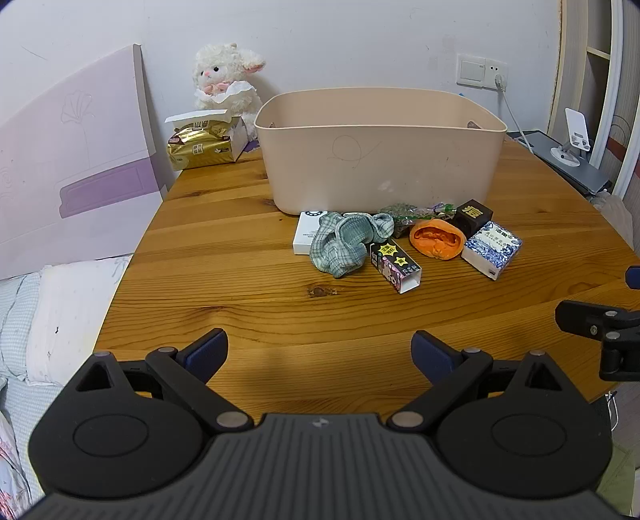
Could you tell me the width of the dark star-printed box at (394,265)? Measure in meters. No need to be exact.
Approx. 0.03m.
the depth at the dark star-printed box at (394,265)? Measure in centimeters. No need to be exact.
Approx. 27cm.
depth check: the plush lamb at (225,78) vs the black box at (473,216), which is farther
The plush lamb.
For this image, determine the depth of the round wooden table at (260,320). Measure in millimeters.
Approx. 263mm.
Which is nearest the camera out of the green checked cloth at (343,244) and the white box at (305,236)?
The green checked cloth.
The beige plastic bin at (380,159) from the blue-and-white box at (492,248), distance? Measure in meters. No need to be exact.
Approx. 0.15m.
